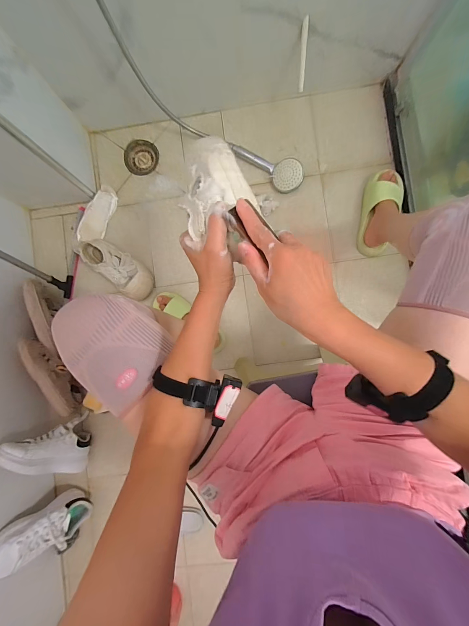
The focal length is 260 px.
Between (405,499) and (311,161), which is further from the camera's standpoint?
(311,161)

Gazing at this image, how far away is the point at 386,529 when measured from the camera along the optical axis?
238mm

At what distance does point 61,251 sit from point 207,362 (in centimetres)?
80.8

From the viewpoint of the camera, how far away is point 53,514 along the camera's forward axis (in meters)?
0.698

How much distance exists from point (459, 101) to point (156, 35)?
82.9cm

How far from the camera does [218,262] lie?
327 mm

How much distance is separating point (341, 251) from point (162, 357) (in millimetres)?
682

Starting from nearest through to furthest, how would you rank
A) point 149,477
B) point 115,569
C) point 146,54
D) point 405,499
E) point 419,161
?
point 115,569 → point 149,477 → point 405,499 → point 146,54 → point 419,161

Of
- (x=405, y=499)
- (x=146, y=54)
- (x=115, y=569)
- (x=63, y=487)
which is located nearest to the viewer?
(x=115, y=569)

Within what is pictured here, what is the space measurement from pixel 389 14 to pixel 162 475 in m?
1.092

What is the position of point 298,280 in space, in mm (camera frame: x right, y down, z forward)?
(67, -34, 276)

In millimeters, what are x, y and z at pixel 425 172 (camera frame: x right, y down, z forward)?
(546, -400, 746)

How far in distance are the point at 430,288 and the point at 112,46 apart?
93.9 centimetres

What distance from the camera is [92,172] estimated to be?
89.6 centimetres

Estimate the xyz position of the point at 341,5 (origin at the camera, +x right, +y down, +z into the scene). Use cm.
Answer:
(26.7, -76.9, 65.4)

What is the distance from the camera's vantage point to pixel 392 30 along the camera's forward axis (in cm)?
67.2

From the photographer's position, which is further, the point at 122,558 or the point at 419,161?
the point at 419,161

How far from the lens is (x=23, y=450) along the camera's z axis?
25.97 inches

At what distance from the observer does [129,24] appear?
608mm

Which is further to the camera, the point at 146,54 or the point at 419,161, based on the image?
the point at 419,161

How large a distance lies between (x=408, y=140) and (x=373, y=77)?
0.234 metres

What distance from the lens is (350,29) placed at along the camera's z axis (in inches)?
27.18

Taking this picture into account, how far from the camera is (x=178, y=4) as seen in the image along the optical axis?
609 millimetres
